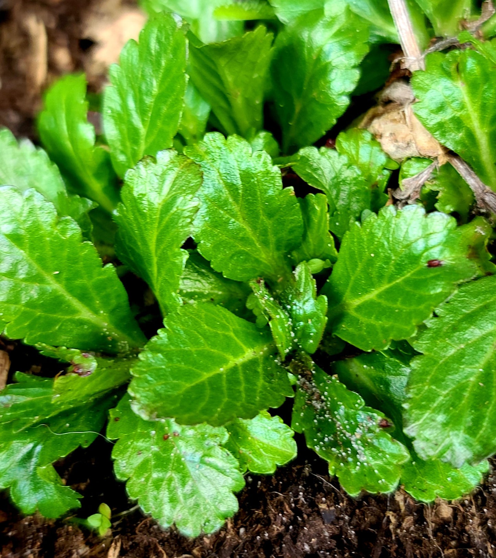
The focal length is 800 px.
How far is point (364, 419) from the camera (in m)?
0.19
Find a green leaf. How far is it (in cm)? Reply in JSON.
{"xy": [158, 222], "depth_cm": 19.1}
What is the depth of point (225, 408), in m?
0.18
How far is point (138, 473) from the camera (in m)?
0.19
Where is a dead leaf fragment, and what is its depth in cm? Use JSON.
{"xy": [401, 125], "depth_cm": 22.0}
